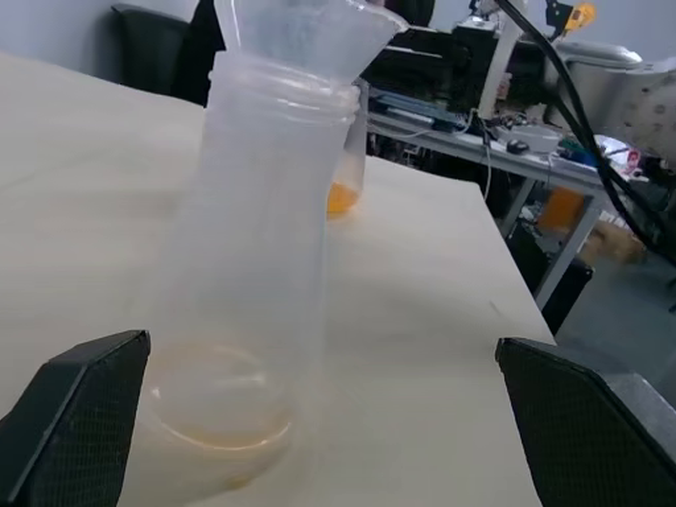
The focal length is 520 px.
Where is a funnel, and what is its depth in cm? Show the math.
Position in the image: (328, 38)
Endpoints: (226, 42), (386, 42)
Apparent size = 386 − 226 = 160 px
Physical size ≈ 4.4 cm
Distance = focal length × physical size ÷ apparent size = 520 × 4.4 ÷ 160 = 14.3 cm
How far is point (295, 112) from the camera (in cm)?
14.1
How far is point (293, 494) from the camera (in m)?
0.188
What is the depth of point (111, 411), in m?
0.080
